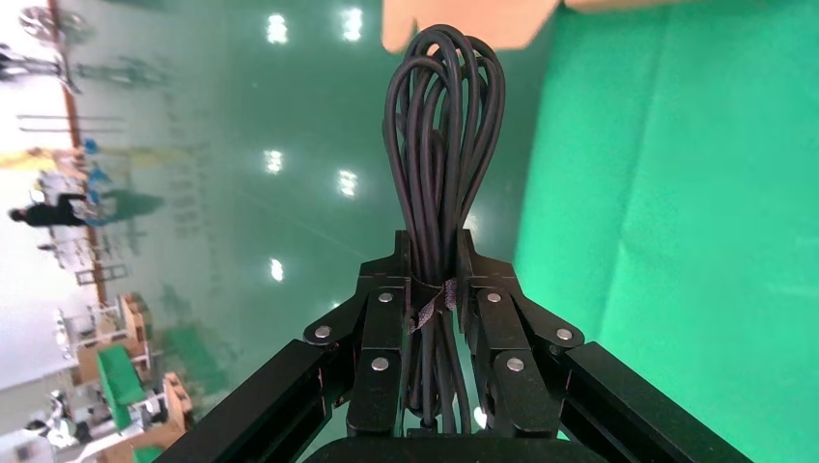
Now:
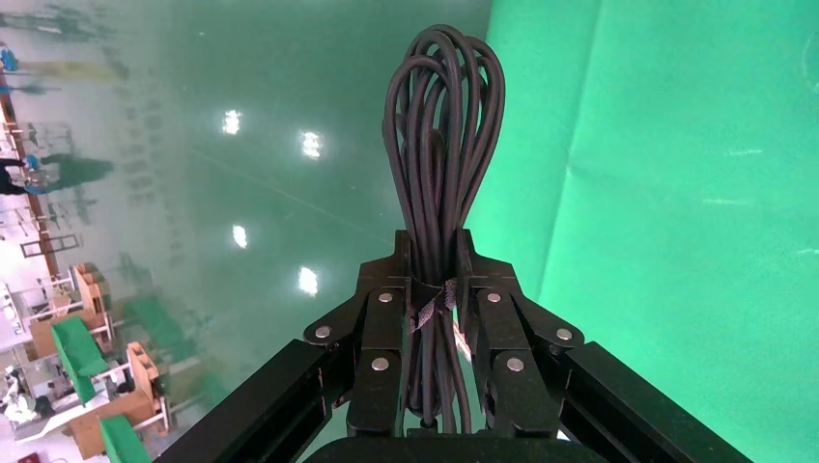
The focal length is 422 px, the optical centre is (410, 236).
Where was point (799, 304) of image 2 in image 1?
out of view
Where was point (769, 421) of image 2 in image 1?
out of view
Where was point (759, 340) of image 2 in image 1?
out of view
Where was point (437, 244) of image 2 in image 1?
on the gripper
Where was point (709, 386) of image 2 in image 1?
out of view
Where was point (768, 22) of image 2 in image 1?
out of view
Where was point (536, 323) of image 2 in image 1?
on the gripper
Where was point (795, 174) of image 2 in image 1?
out of view
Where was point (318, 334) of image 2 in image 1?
on the gripper
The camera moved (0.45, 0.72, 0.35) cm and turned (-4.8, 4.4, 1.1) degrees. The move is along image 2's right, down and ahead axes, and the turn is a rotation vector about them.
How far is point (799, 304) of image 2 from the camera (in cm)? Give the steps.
In image 1: out of view, so can't triangulate
Depth by eye ≈ 26.9 cm
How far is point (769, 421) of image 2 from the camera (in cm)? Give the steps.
In image 1: out of view, so can't triangulate
Depth by eye ≈ 29.4 cm
